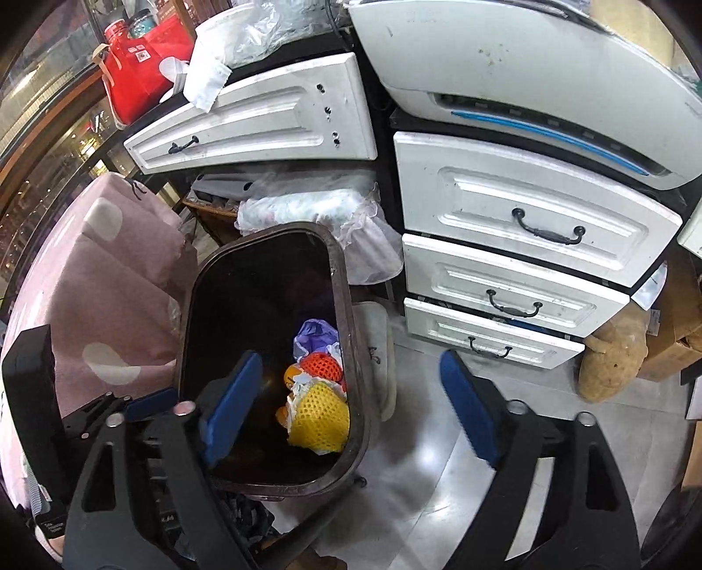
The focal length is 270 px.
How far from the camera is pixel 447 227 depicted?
1.245 ft

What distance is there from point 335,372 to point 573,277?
43.2 cm

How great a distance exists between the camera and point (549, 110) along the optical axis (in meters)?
0.153

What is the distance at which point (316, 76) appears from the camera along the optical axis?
0.771ft

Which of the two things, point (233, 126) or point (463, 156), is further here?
point (233, 126)

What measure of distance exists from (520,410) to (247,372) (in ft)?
0.333

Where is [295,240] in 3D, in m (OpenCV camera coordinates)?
(-0.072, -0.056, 0.333)

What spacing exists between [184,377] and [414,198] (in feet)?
1.229

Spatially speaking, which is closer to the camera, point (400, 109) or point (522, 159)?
point (522, 159)

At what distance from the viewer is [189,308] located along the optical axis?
29.3 centimetres

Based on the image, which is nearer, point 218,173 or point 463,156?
point 463,156

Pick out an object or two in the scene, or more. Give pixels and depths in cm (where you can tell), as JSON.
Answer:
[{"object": "bin", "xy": [342, 280], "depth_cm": 26.4}, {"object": "brown sack", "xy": [614, 350]}]

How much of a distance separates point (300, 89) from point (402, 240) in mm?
278

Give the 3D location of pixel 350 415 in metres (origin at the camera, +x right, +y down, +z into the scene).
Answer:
(-0.002, 0.103, 0.194)

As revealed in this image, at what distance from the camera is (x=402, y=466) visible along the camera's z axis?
58.2 cm

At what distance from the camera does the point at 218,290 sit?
0.349m

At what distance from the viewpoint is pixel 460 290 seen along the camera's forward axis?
1.567ft

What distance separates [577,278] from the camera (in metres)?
0.316
